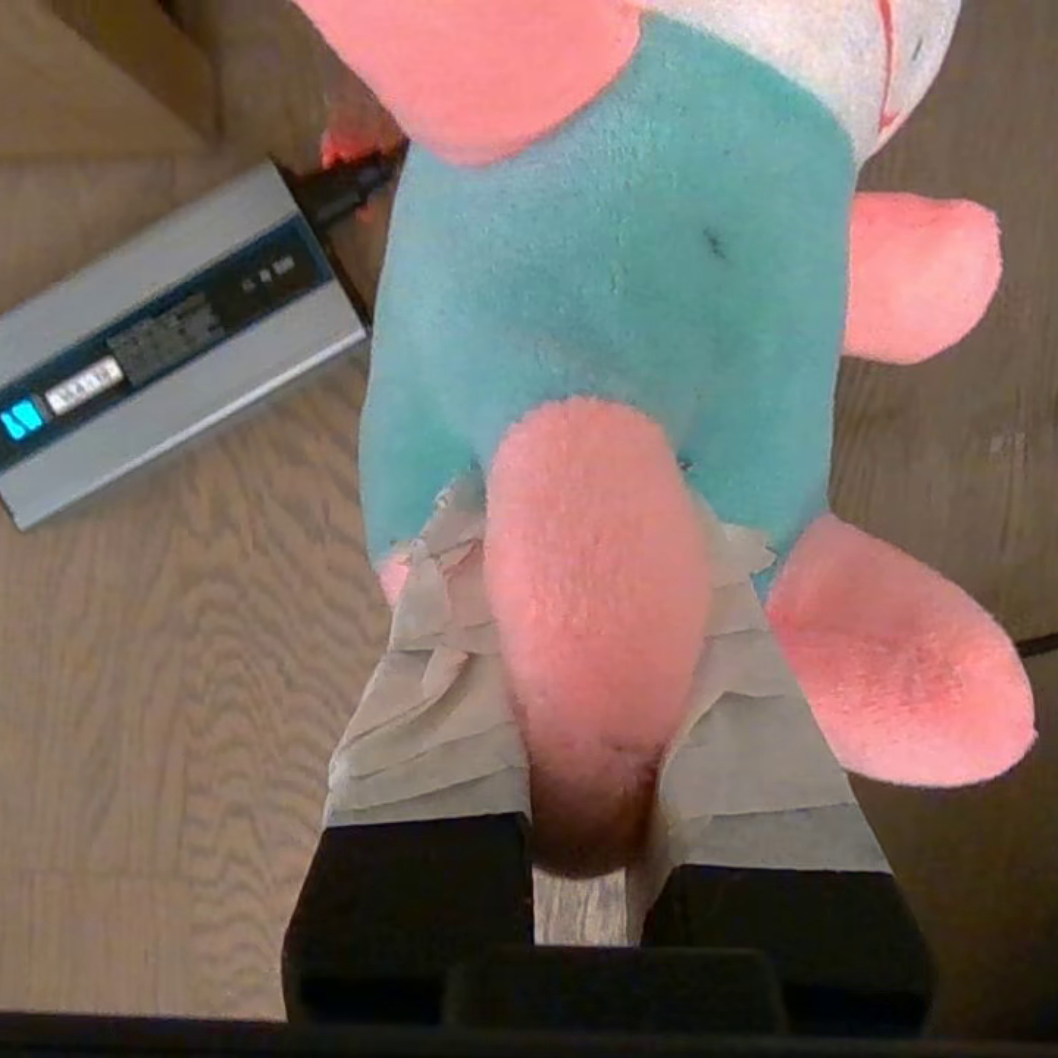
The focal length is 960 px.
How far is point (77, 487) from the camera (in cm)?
51.6
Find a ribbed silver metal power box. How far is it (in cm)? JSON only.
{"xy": [209, 313], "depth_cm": 50.1}
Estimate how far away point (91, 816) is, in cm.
60.2
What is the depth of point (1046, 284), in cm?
52.9
